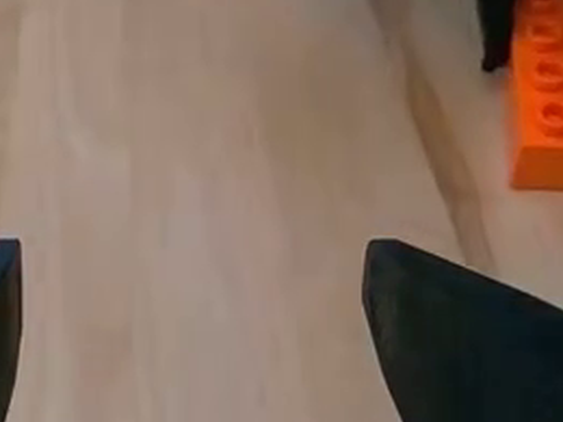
Point (245, 63) has a depth from the camera of 25.9 centimeters.
The camera sees point (397, 321) at a depth of 10.0 centimeters.
The range from the camera to point (414, 20) is 26.4 centimeters.
Point (224, 22) has a depth from the camera of 27.2 centimeters.
The distance between the lens and point (514, 63) is 22.4 centimeters.
Looking through the camera, point (165, 338) is about 19.9 centimeters away.
In camera coordinates, point (286, 33) has a depth of 26.6 centimeters.
distance from point (286, 33) to point (514, 63) is roughly 8.1 centimeters
